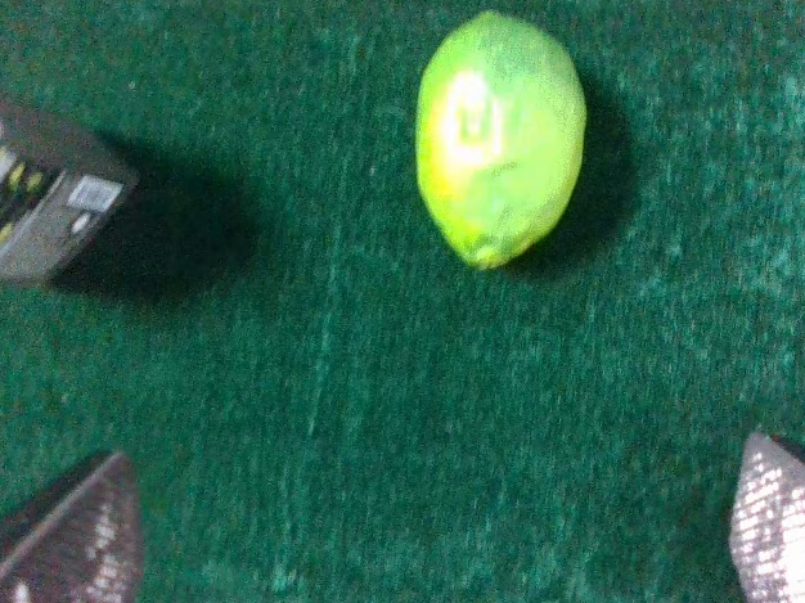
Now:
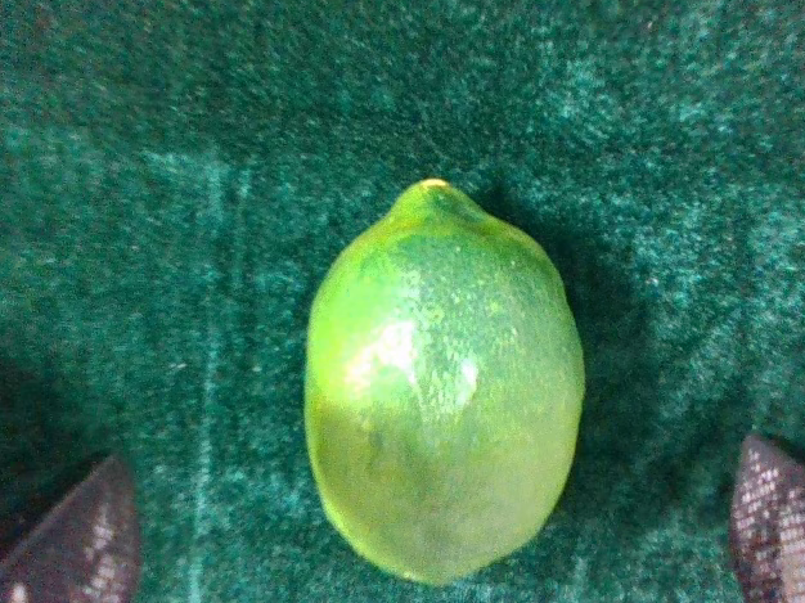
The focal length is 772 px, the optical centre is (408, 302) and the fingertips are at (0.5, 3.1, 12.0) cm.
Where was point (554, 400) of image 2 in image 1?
[568, 104]
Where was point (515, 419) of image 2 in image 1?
[545, 107]
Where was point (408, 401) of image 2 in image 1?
[484, 97]
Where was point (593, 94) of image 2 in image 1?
out of view
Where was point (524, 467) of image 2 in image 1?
[550, 139]
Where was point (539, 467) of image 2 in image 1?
[558, 144]
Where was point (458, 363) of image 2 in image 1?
[512, 73]
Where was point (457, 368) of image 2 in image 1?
[511, 76]
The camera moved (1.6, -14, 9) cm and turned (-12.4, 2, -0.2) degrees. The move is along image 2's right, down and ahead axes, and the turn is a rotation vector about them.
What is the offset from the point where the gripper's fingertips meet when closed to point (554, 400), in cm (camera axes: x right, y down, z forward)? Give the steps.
Same point in image 1: (568, 104)
Lens distortion: small
Without the rotation = (568, 104) rotated by (12.4, -2, 0.2) degrees = (553, -85)
Disparity in y = -85 − 400 = -485 px
Pixels from centre = -85 − 302 = -387 px
Depth = (focal length × move down − pixels from centre × move ahead) ÷ disparity = (772 × (-14) − (-387) × 9) ÷ (-485) = (-10808 − (-3483)) ÷ (-485) = -7325 ÷ (-485) = 15.1 cm
Right of the camera = (x − centre x) × depth ÷ focal length = (554 − 408) × 15.1 ÷ 772 = 2.9 cm
Down from the camera = (y − centre y) × depth ÷ focal length = (400 − 302) × 15.1 ÷ 772 = 1.9 cm
From the fingertips = (right, down, depth) − fingertips = (2.9, 1.9, 15.1) − (0.5, 3.1, 12.0) = (2.4, -1.2, 3.1) cm
Between the fingers? no
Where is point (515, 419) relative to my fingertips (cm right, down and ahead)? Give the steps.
Same point in image 1: (545, 107)
Lens distortion: small
Without the rotation = (545, 107) rotated by (12.4, -2, 0.2) degrees = (529, -82)
Disparity in y = -82 − 419 = -501 px
Pixels from centre = -82 − 302 = -384 px
Depth = (focal length × move down − pixels from centre × move ahead) ÷ disparity = (772 × (-14) − (-384) × 9) ÷ (-501) = (-10808 − (-3456)) ÷ (-501) = -7352 ÷ (-501) = 14.7 cm
Right of the camera = (x − centre x) × depth ÷ focal length = (515 − 408) × 14.7 ÷ 772 = 2.0 cm
Down from the camera = (y − centre y) × depth ÷ focal length = (419 − 302) × 14.7 ÷ 772 = 2.2 cm
From the fingertips = (right, down, depth) − fingertips = (2.0, 2.2, 14.7) − (0.5, 3.1, 12.0) = (1.5, -0.9, 2.7) cm
Between the fingers? no
